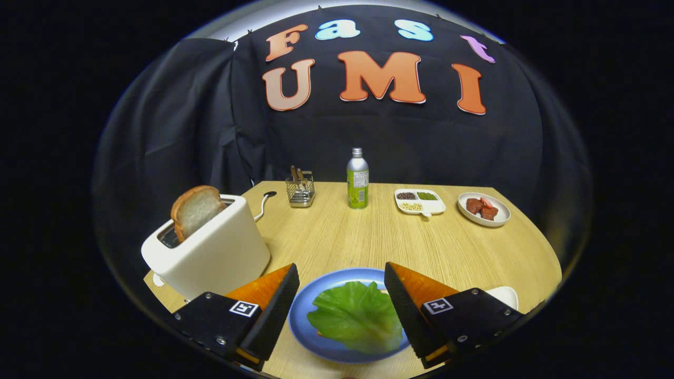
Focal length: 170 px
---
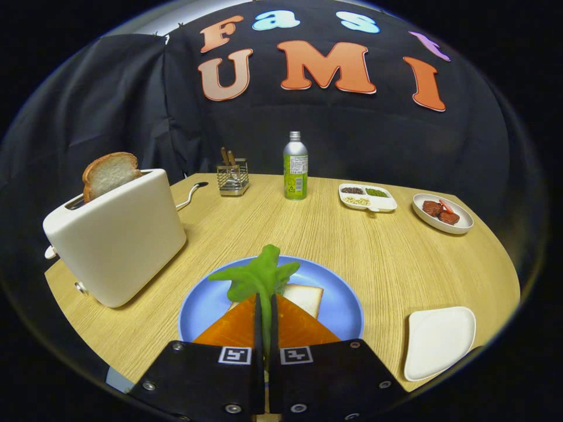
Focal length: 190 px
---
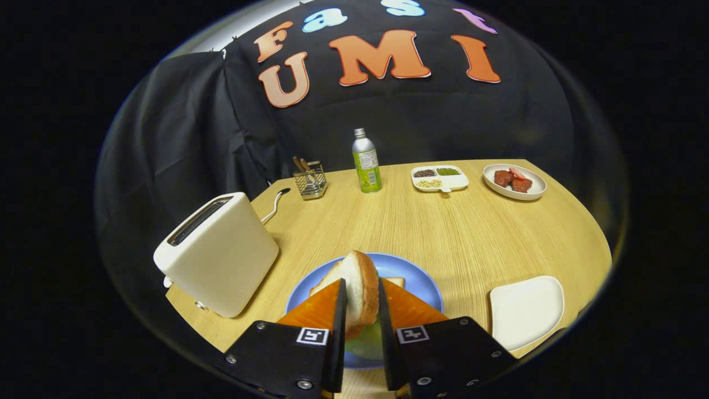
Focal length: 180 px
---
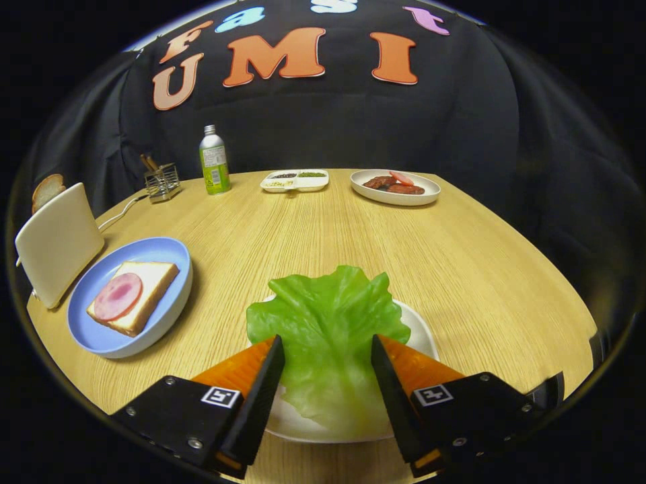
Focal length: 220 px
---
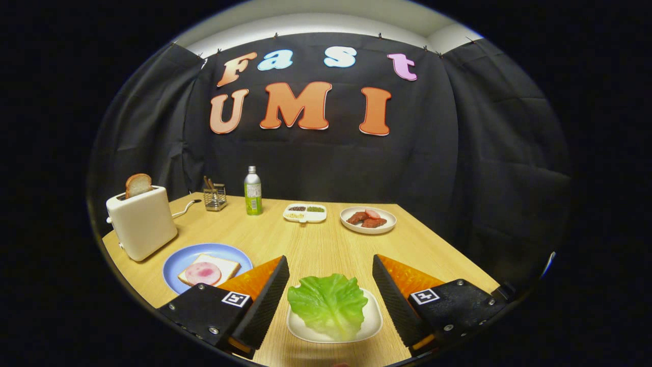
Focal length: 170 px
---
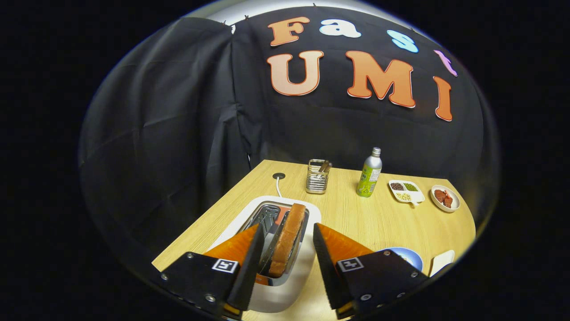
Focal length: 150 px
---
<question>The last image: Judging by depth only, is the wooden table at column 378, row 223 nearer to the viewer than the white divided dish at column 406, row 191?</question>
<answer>Yes.</answer>
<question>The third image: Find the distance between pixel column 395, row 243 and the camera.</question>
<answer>Roughly 325 millimetres.</answer>
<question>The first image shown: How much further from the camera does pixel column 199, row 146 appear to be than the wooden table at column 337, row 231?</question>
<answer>Roughly 198 millimetres.</answer>
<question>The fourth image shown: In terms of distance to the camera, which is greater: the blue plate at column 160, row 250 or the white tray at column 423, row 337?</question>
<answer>The blue plate.</answer>
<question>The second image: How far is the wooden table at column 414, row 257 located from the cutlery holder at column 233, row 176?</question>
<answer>Roughly 504 millimetres.</answer>
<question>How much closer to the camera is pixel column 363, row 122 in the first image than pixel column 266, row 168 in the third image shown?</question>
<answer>312 millimetres.</answer>
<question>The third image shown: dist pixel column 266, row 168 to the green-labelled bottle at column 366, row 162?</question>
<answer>Roughly 765 millimetres.</answer>
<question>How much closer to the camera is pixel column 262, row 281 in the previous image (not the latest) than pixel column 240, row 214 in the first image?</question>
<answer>140 millimetres.</answer>
